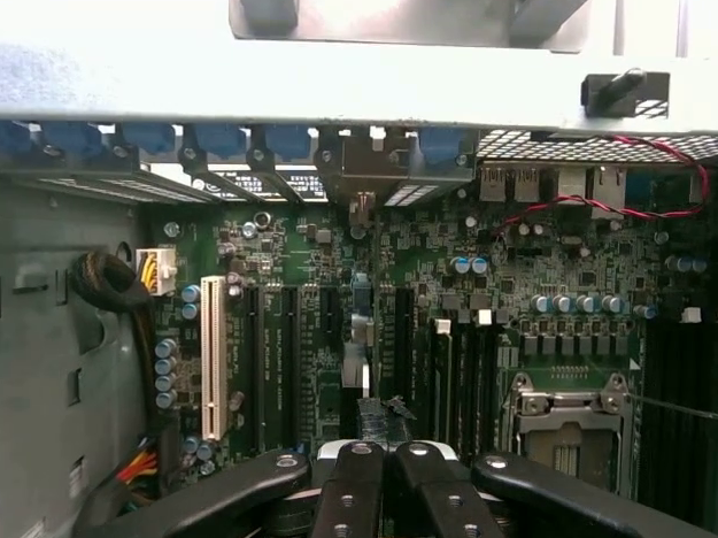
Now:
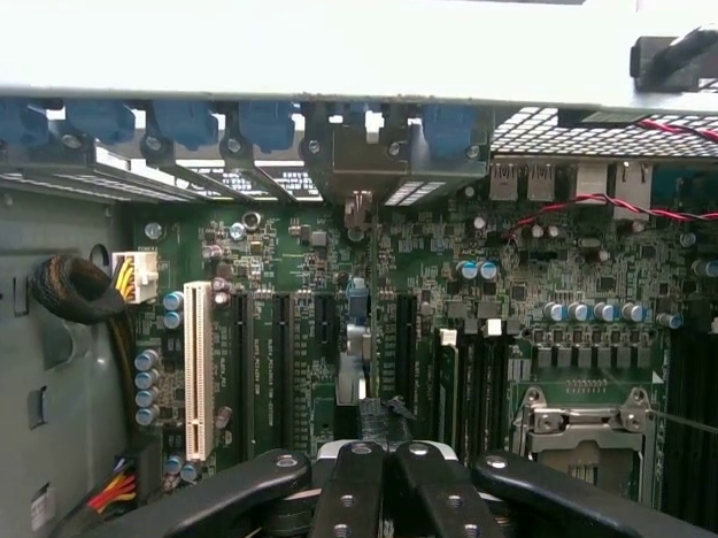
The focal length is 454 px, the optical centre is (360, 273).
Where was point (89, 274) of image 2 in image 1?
[117, 268]
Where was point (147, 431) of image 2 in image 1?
[166, 414]
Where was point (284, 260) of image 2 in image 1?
[292, 256]
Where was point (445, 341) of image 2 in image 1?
[440, 330]
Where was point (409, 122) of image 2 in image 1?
[407, 135]
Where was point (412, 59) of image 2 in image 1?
[410, 91]
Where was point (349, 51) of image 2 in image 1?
[361, 85]
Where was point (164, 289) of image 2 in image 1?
[182, 282]
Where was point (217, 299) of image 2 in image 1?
[231, 292]
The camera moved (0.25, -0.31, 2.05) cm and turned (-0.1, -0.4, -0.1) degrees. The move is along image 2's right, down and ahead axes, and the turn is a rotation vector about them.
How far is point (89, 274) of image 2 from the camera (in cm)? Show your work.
In image 1: (117, 268)
Lens distortion: small
Without the rotation = (117, 268) rotated by (0.1, 0.4, 0.1) degrees = (121, 267)
Shift in x = 121 − 89 = 32 px
Pixels from centre = 121 − 360 = -239 px
Depth = (focal length × move right − pixels from centre × move ahead) / shift = (454 × 0.25 − (-239) × 2.05) / 32 = (113.5 − (-489.95)) / 32 = 603.45 / 32 = 18.9 cm
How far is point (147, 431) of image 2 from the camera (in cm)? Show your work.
In image 1: (166, 414)
Lens distortion: small
Without the rotation = (166, 414) rotated by (0.1, 0.4, 0.1) degrees = (170, 412)
Shift in x = 170 − 147 = 23 px
Pixels from centre = 170 − 360 = -190 px
Depth = (focal length × move right − pixels from centre × move ahead) / shift = (454 × 0.25 − (-190) × 2.05) / 23 = (113.5 − (-389.5)) / 23 = 503 / 23 = 21.9 cm
